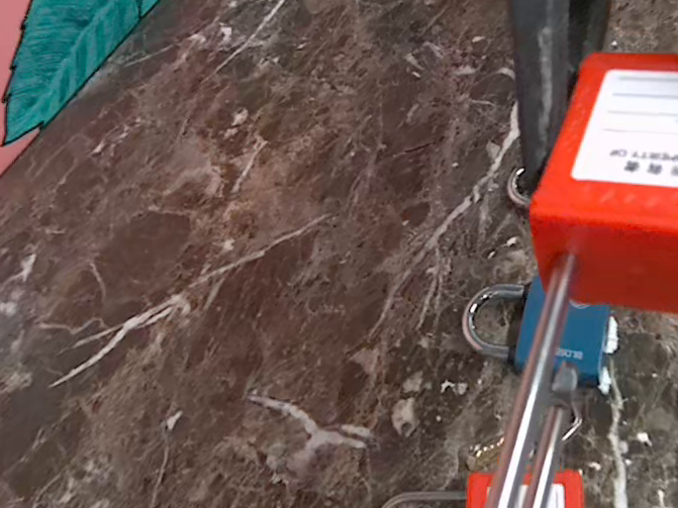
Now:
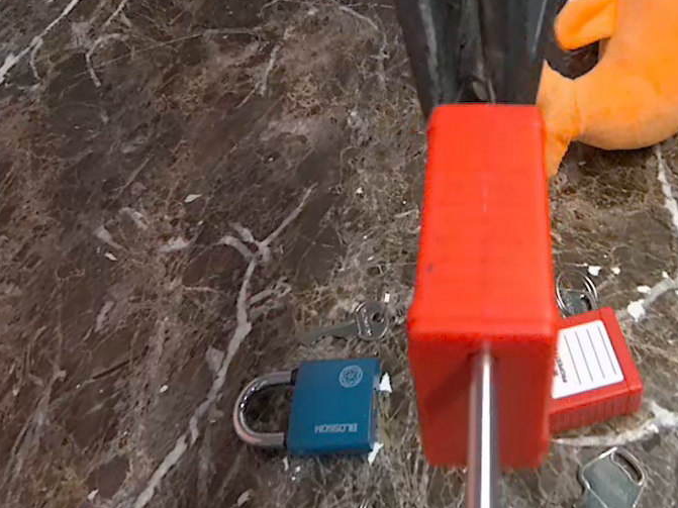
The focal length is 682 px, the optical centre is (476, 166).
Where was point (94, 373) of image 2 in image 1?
[405, 148]
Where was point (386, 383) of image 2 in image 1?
hidden
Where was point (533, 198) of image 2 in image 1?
moved
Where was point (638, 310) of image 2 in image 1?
out of view
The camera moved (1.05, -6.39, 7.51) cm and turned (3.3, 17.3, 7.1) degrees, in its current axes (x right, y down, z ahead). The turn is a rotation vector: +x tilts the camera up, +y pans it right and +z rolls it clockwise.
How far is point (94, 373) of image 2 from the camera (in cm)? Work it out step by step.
Match in image 1: (405, 148)
Lens distortion: small, but non-square pixels can throw off triangulation
Depth ~ 32.0 cm
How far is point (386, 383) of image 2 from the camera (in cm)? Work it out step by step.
Match in image 1: hidden, so can't triangulate
Depth ~ 30.5 cm
